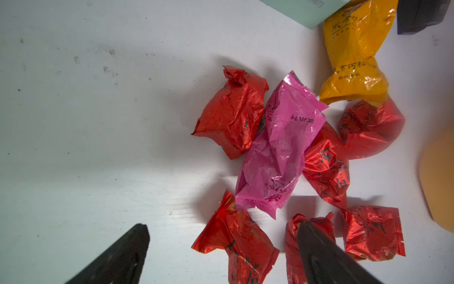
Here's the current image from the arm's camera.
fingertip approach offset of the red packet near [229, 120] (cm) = 6.4
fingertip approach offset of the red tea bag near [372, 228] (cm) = 6.6
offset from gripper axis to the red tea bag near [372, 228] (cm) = right by 18.1, then down by 9.1
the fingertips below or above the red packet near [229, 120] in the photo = below
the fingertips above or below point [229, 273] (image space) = above
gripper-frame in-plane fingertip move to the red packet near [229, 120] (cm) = right by 0.3, then up by 4.1
